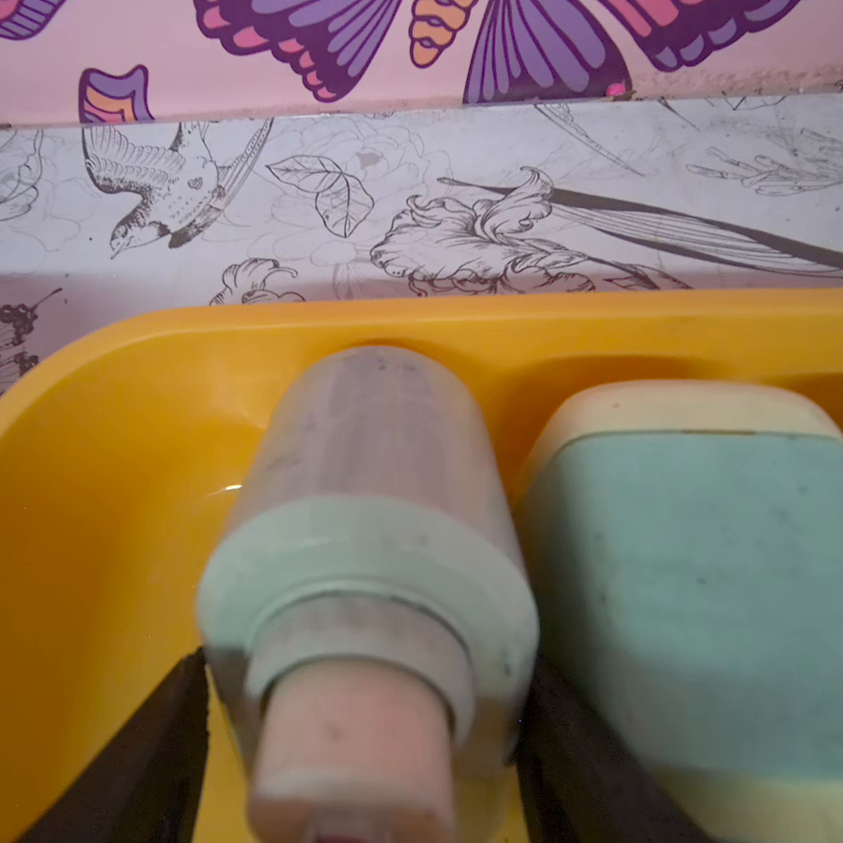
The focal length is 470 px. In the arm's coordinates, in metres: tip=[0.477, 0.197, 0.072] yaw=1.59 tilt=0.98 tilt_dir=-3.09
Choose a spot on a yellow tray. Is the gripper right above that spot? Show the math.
Yellow tray: at (25, 511)
Going straight down, the gripper lands at: (372, 691)
Gap right in the picture ≈ -0.082 m
Gap up in the picture ≈ 0.034 m
Picture right, in the arm's axes = (cos(yaw), sin(yaw)) = (cos(1.59), sin(1.59)) = (-0.019, 1.000)
Picture up, in the arm's axes = (-sin(yaw), cos(yaw)) = (-1.000, -0.019)
Move = gap right × picture right + gap up × picture up = -0.082 × (-0.019, 1.000) + 0.034 × (-1.000, -0.019) = (-0.032, -0.083) m
Target = tip + move = (0.477, 0.197) + (-0.032, -0.083) = (0.445, 0.114) m
Length of the move = √((-0.032)² + (-0.083)²) = 0.089 m
Lined up (within 0.02 m)? 0.089 ≥ 0.02, so no
